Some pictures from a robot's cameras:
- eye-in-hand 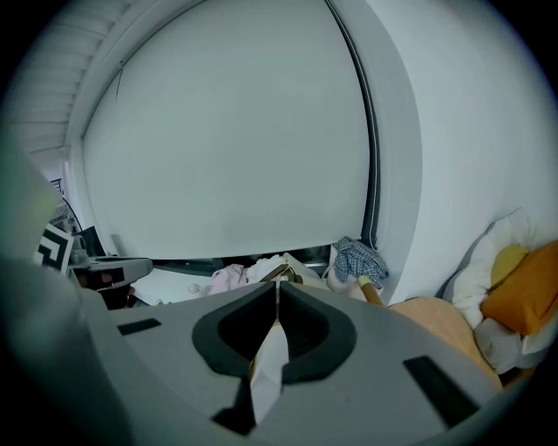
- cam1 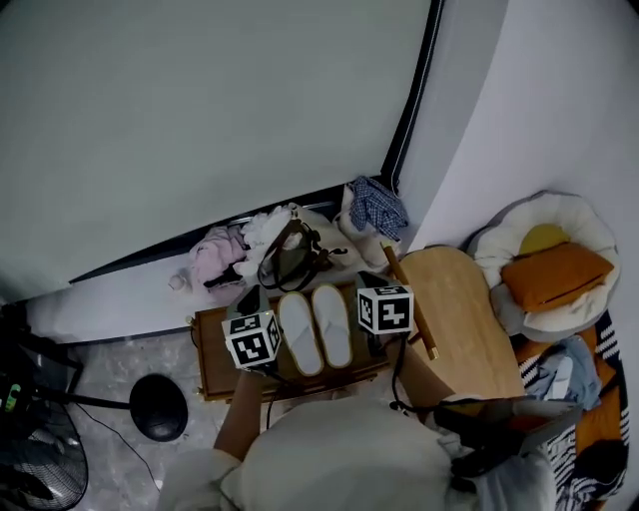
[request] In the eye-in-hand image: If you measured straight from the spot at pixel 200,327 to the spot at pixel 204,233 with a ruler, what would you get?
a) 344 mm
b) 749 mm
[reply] b
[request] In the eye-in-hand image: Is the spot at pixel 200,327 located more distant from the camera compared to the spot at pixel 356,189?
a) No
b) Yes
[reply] a
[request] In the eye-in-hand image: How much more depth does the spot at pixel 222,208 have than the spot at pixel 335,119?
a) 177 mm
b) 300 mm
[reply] a
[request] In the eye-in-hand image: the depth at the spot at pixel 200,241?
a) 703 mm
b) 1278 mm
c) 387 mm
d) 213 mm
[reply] a
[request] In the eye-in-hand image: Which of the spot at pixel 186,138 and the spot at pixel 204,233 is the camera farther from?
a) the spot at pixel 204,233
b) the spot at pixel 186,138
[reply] a
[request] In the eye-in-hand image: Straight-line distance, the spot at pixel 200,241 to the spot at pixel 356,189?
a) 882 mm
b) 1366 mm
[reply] a
